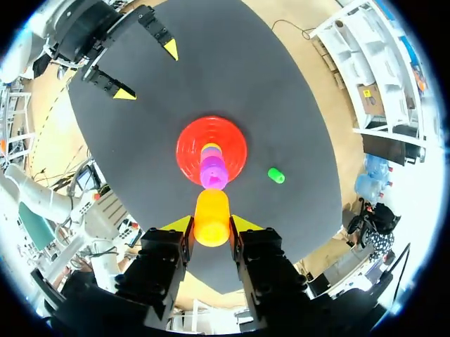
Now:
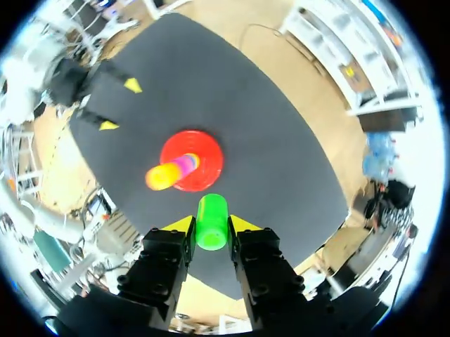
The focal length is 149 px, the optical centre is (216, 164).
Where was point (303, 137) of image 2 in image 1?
[323, 150]
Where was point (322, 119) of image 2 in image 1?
[329, 129]
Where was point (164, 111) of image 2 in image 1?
[188, 88]
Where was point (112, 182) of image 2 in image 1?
[110, 159]
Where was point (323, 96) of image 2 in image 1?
[335, 107]
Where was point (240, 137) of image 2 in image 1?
[267, 136]
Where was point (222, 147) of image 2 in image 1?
[247, 143]
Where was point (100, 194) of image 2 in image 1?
[91, 165]
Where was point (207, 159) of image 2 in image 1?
[229, 153]
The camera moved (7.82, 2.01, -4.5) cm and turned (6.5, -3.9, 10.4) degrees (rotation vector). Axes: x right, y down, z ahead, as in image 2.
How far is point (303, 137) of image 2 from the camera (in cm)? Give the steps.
Match in image 1: (323, 150)
Lens distortion: too large to triangulate
Depth by eye ≈ 40.3 cm
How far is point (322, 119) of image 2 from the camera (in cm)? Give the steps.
Match in image 1: (329, 129)
Lens distortion: too large to triangulate
Depth by eye ≈ 109.2 cm
